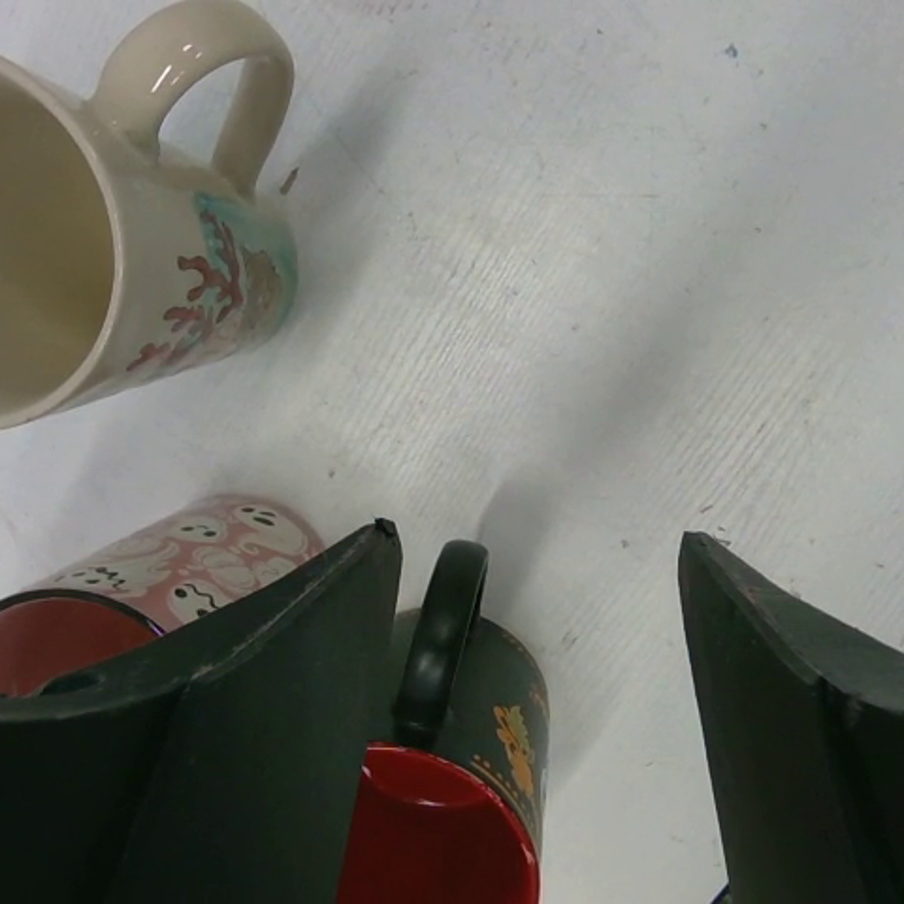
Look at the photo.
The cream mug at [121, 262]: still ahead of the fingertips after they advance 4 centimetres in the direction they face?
Yes.

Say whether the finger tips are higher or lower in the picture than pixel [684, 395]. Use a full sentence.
The finger tips are lower in the picture.

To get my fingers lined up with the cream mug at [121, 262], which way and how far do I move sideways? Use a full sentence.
The sideways correction needed to align the end effector with the cream mug at [121, 262] is 10.2 centimetres to the left.

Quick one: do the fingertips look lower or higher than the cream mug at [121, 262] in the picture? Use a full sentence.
In the picture, the fingertips appear lower than the cream mug at [121, 262].

